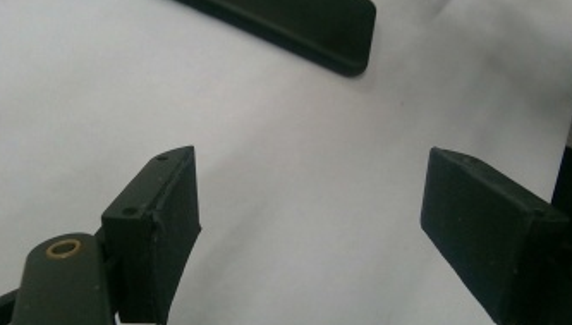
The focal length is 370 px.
1. Estimate depth: the surface at (344, 226). Answer in centimetres. Just the number.
18.5
2. Compare the depth of the surface at (485, 262) and the surface at (553, 81); which is closer to the camera?
surface at (485, 262)
3. i need the depth for the surface at (445, 100)
Answer in centimetres. Just the number.
25.8
4. Depth to the surface at (474, 78), please. Answer in centimetres. Just the number.
28.2
5. From the camera, how far is the surface at (325, 90), in centimetres? Just the number.
22.4
6. Depth reading at the surface at (485, 269), in centimetres? Just the number.
8.2
7. I'm wondering how far the surface at (485, 269) is from the surface at (344, 226). Answer in centimetres. Just the number.
10.4
